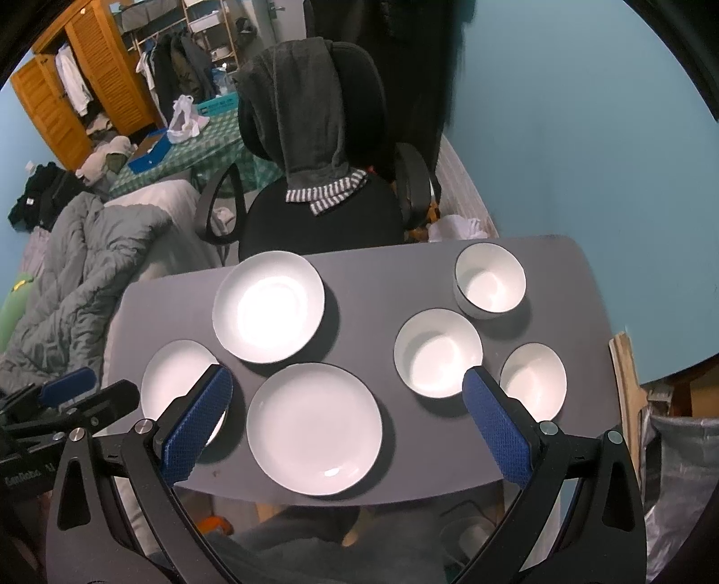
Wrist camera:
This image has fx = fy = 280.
pixel (x=375, y=422) or pixel (x=201, y=338) farther away	pixel (x=201, y=338)
pixel (x=157, y=193) depth estimate	92.4 cm
pixel (x=132, y=385)–pixel (x=201, y=338) distance	31.3 cm
d_depth(pixel (x=392, y=59), pixel (x=213, y=480))	38.5 cm
measured depth of pixel (x=132, y=385)	10.4 cm
